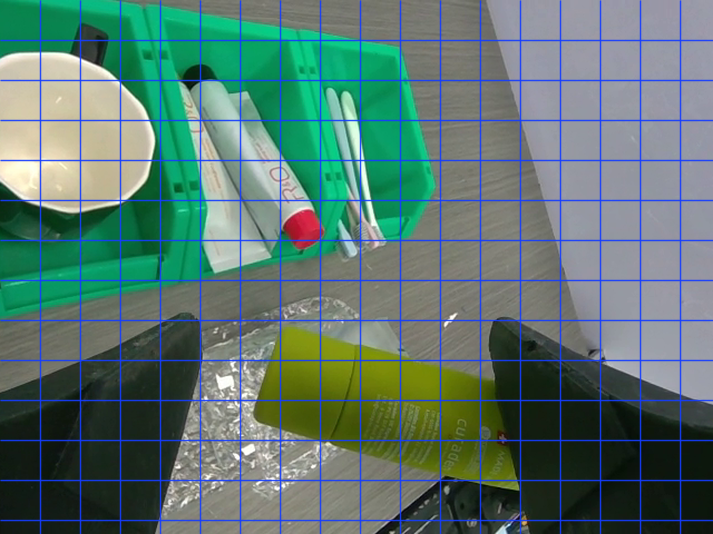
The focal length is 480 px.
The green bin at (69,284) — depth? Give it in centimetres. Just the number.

29.0

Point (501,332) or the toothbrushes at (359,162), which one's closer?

point (501,332)

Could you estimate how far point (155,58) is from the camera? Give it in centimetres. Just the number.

30.7

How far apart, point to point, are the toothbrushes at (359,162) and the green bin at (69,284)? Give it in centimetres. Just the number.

27.3

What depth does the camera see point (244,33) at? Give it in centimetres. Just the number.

35.5

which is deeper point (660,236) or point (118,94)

point (660,236)

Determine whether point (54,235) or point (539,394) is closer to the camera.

point (539,394)

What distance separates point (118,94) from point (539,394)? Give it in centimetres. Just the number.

25.5

